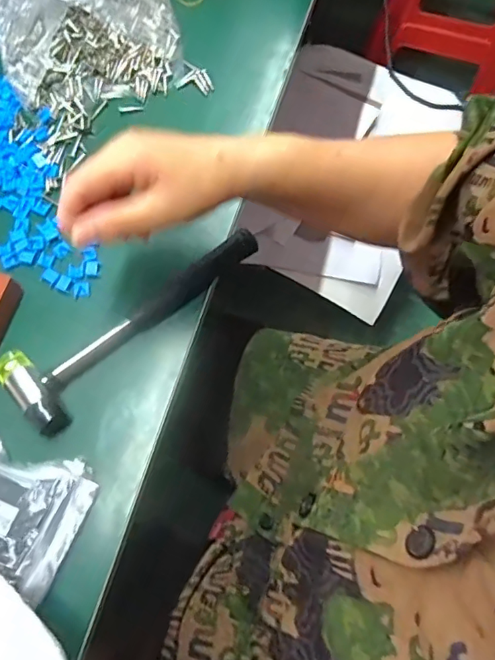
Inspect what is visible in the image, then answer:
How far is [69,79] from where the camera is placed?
1.689 feet

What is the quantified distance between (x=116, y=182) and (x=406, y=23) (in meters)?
1.342

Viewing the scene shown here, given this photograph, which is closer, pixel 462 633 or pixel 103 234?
pixel 462 633

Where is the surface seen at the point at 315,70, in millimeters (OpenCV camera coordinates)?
(144, -565, 1089)

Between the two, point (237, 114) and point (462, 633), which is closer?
point (462, 633)

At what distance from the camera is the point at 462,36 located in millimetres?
1336

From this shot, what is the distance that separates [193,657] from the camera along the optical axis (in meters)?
0.506

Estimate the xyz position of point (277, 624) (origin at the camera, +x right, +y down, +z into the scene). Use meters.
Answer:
(0.019, 0.205, 0.368)

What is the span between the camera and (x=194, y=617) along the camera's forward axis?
524 millimetres

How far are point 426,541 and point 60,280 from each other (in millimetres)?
342

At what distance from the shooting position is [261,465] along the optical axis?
0.534m

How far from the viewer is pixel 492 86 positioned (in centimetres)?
144.1

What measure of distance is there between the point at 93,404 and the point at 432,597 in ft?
0.888

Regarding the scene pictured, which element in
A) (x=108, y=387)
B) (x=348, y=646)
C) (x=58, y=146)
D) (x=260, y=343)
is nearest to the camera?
(x=348, y=646)

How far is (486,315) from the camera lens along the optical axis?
0.279m

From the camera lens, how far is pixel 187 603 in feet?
1.747

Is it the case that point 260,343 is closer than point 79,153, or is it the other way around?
point 79,153

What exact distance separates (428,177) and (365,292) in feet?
2.040

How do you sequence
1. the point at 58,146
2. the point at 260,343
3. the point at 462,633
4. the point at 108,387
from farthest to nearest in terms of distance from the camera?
the point at 260,343 → the point at 58,146 → the point at 108,387 → the point at 462,633

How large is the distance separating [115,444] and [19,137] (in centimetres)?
33.2

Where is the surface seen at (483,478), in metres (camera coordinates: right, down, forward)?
(0.109, 0.069, 0.254)

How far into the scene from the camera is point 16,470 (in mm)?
373

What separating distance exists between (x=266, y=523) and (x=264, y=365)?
160 mm
